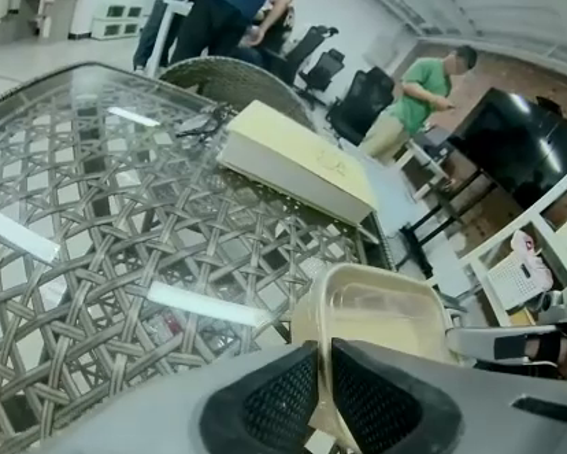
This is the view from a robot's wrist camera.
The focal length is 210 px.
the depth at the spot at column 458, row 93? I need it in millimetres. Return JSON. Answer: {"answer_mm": 1890}
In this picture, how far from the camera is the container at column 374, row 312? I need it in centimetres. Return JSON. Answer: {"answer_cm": 13.8}
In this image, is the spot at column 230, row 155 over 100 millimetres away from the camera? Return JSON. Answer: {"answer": true}
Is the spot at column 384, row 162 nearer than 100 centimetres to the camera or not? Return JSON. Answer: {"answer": false}
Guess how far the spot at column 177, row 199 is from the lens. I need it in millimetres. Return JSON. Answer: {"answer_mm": 198}
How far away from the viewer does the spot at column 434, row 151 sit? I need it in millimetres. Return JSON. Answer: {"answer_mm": 1813}
